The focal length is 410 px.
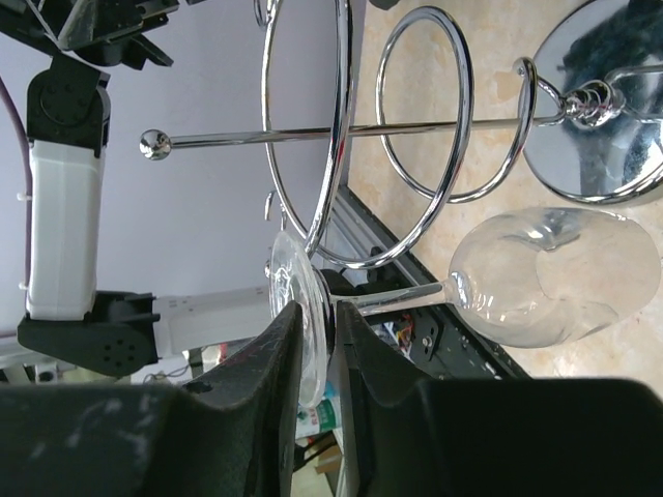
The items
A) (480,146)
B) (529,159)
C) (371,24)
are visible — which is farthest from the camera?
(371,24)

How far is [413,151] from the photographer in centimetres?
53.4

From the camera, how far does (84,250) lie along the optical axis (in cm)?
39.7

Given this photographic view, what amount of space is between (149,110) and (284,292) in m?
0.588

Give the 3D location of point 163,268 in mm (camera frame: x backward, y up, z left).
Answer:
(-790, -33, 328)

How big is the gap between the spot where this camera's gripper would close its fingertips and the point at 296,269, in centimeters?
1.6

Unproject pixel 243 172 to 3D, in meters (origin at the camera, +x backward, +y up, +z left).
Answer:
(-0.743, 0.146, 0.160)

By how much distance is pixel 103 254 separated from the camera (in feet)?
2.387

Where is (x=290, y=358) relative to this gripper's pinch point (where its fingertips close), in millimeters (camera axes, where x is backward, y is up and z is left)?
(58, -4, 5)

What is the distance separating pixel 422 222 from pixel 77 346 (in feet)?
1.300

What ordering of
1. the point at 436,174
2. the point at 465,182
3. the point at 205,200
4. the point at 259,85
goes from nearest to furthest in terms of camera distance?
the point at 465,182 → the point at 436,174 → the point at 259,85 → the point at 205,200

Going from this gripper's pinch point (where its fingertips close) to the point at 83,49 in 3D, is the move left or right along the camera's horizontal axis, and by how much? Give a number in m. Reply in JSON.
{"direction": "left", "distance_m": 0.211}

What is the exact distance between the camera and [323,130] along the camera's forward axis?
20.9cm

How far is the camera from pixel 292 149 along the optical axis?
0.752 metres

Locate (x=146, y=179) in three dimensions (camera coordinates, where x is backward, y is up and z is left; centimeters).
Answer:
(-68.7, 12.3, 31.4)

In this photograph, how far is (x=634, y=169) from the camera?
0.262m

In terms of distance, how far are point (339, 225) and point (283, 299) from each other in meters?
0.648

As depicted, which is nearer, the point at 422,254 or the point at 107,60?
the point at 107,60

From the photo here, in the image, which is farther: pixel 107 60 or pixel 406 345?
pixel 406 345

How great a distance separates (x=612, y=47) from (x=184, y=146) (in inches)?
10.84

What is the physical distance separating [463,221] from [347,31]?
360mm

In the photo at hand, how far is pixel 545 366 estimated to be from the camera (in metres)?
0.376

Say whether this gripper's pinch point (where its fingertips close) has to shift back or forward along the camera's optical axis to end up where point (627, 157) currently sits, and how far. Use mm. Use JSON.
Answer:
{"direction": "forward", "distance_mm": 116}

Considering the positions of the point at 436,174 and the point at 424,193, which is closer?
the point at 424,193

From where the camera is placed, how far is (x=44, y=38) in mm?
335

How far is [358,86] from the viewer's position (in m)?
0.653

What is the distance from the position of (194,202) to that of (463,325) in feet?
1.684
